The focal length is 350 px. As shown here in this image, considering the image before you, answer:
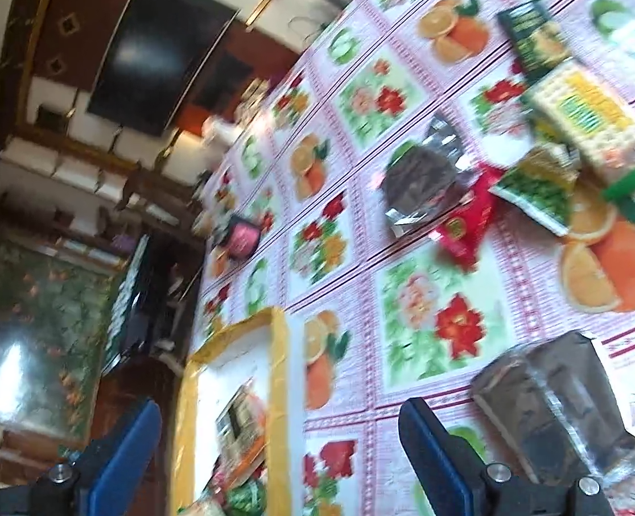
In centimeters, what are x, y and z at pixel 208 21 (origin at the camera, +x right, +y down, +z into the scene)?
(-62.1, -152.5, 177.9)

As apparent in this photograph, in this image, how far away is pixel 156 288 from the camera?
1760 mm

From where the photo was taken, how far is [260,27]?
1944 mm

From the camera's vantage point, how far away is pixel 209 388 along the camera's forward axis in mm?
407

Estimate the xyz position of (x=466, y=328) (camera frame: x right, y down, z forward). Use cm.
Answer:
(9.1, 4.0, 19.6)

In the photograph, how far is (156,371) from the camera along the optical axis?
2.77 meters

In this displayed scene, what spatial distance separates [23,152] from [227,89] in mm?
1961

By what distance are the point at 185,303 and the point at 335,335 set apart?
1611 mm

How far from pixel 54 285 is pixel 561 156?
3.56m

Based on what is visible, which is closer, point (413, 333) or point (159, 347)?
point (413, 333)

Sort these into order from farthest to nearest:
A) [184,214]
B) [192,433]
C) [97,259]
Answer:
[97,259]
[184,214]
[192,433]

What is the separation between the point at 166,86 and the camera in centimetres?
211.6

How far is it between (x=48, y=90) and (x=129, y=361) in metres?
2.29

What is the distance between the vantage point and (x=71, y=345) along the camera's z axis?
247.3cm

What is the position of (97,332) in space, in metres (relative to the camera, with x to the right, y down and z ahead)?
(-1.989, 0.632, 2.686)

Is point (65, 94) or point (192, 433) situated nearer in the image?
point (192, 433)

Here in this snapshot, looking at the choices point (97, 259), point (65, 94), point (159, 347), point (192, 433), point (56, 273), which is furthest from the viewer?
point (97, 259)

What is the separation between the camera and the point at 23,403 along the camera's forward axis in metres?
1.93

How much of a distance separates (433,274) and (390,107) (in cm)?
19.3

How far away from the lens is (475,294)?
0.20 metres

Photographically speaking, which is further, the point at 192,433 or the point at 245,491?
the point at 192,433

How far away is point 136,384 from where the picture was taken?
102.47 inches

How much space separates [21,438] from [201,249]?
2.32 metres
